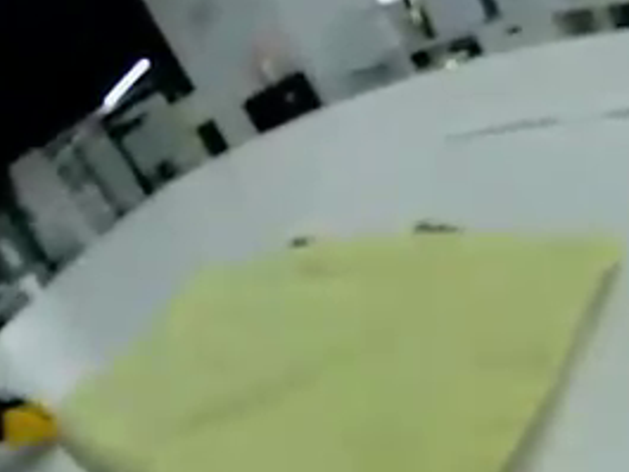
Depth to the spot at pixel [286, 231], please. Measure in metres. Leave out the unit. 0.496
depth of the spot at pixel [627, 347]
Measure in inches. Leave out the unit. 6.2
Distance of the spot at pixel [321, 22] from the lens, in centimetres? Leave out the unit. 290.5
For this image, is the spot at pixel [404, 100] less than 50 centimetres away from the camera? No.
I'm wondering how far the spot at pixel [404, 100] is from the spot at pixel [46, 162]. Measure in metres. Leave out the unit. 5.939
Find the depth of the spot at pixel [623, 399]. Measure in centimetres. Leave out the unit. 13.8
